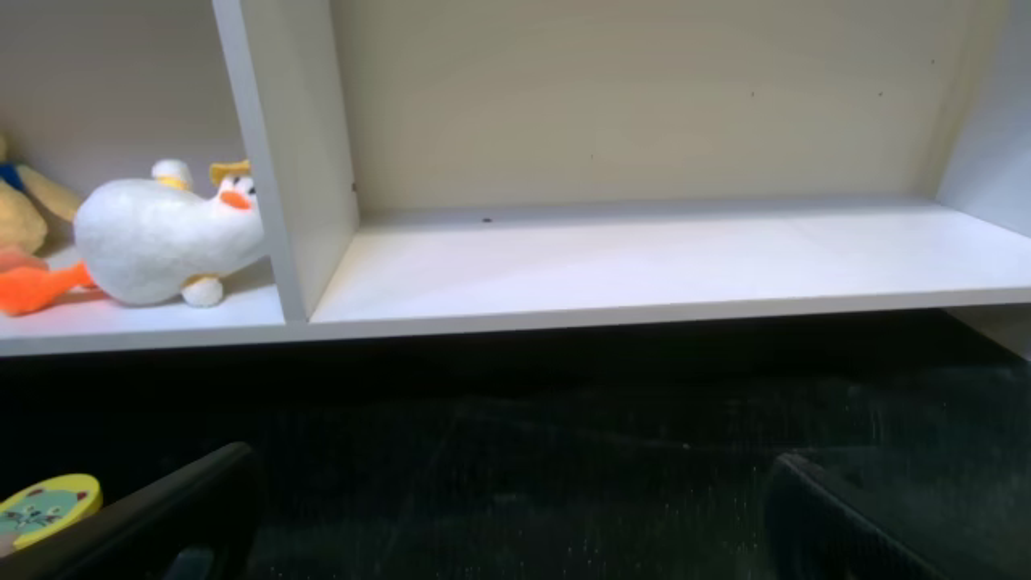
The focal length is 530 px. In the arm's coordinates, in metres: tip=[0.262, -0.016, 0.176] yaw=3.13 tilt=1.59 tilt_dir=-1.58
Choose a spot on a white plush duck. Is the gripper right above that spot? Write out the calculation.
White plush duck: pixel (163, 239)
Where the gripper would land: below the image
Gap right in the image: about -0.206 m
Gap up in the image: about 0.204 m
Image right, in the arm's axes = (cos(yaw), sin(yaw)) = (cos(3.13), sin(3.13)) = (-1.000, 0.012)
Image up, in the arm's axes = (-sin(yaw), cos(yaw)) = (-0.012, -1.000)
Move = gap right * image right + gap up * image up = -0.206 * (-1.000, 0.012) + 0.204 * (-0.012, -1.000) = (0.204, -0.206) m
Goal = tip + move = (0.262, -0.016) + (0.204, -0.206) = (0.466, -0.222) m
Length of the move = sqrt(0.204^2 + (-0.206)^2) = 0.290 m
Lined up (within 0.02 m)? 0.290 >= 0.02, so no
